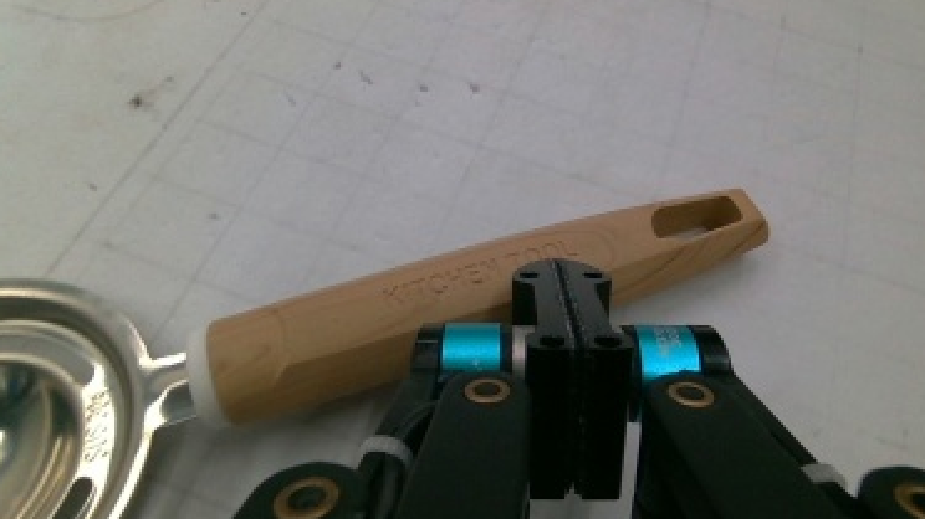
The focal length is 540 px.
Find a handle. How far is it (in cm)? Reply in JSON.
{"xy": [351, 324], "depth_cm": 9.9}
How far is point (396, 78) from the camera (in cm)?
14.8
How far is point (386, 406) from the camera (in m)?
0.107
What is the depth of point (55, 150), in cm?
13.1
